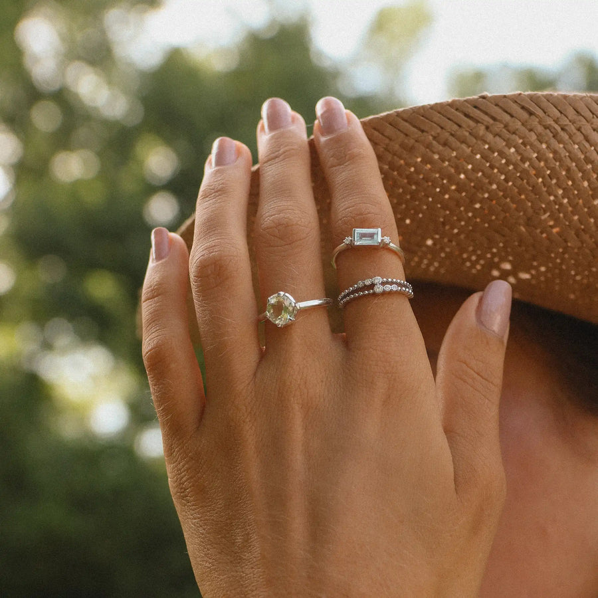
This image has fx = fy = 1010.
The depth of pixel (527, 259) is 12.2in.
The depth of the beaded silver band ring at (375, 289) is 10.6in.
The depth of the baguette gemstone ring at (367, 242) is 10.7in.
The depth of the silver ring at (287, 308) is 10.4in.
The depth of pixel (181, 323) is 11.4in.
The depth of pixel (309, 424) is 10.4in.
